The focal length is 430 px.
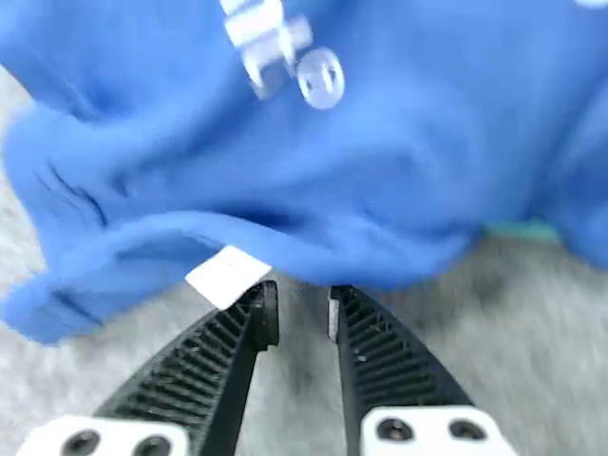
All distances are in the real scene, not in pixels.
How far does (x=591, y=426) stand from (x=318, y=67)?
0.514ft

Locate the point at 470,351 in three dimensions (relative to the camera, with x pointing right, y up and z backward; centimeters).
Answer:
(6.6, -4.8, -16.2)

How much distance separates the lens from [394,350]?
0.098 meters

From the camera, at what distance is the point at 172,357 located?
0.094m

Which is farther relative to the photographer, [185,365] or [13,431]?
[13,431]

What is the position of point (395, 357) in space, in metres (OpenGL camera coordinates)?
(0.023, -0.030, -0.095)

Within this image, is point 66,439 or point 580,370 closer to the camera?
point 66,439

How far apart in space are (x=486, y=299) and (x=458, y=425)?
0.332 ft

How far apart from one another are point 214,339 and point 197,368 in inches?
0.40

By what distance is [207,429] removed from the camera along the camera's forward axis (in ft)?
0.254

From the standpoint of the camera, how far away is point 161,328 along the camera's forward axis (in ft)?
0.565

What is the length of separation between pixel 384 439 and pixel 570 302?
0.416ft

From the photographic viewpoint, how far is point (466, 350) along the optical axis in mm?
162

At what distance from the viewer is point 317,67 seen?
0.375ft

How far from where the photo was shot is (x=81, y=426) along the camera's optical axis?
0.240ft

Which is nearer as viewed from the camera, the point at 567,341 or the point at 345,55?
the point at 345,55

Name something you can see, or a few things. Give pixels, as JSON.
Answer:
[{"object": "blue shirt", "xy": [380, 171]}]

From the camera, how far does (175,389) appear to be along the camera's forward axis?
3.42 inches
